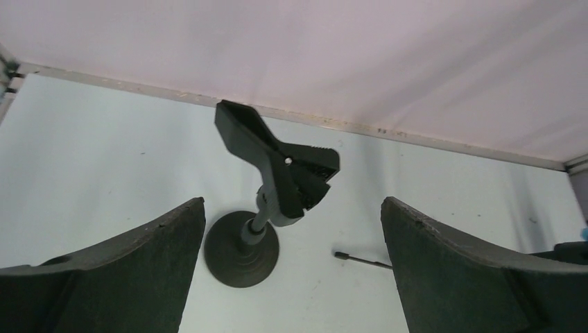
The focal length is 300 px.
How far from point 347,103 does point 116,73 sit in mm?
394

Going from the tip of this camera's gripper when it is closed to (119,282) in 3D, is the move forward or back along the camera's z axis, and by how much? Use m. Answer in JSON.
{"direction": "back", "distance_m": 0.073}

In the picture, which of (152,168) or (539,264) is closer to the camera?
(539,264)

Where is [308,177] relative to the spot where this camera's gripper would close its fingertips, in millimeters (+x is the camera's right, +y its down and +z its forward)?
(9, -13, 21)

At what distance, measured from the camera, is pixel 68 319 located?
0.200ft

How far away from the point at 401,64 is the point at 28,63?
58.6 centimetres

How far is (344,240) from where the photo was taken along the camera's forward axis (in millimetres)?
490

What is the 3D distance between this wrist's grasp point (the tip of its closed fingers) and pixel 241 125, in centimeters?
5.3

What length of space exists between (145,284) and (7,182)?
1.503 feet

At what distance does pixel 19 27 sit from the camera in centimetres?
40.7

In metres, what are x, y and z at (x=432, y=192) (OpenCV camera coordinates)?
(0.264, 0.050, 0.576)

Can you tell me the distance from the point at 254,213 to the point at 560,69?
51.8 cm

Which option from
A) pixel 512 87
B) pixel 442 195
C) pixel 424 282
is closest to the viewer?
pixel 424 282

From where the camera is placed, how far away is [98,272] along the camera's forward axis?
0.068 m

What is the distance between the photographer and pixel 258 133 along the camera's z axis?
0.166 m

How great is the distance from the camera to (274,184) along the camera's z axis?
0.159 meters

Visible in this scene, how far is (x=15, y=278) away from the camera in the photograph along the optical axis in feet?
0.161

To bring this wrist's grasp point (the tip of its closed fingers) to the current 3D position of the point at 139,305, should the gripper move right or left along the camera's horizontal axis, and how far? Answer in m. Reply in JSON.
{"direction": "left", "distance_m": 0.044}

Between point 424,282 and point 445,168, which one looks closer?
point 424,282

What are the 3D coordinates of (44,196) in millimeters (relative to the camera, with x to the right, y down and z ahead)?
(-342, 40, 400)

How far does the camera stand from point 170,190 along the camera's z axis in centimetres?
44.8

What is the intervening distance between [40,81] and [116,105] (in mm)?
114

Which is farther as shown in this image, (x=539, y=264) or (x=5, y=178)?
(x=5, y=178)

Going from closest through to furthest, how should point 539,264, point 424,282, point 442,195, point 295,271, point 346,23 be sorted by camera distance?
1. point 539,264
2. point 424,282
3. point 346,23
4. point 295,271
5. point 442,195

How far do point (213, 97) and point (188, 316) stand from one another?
13.83 inches

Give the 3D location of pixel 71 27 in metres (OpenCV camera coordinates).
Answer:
(-0.308, -0.190, 0.404)

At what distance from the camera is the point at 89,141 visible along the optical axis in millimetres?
444
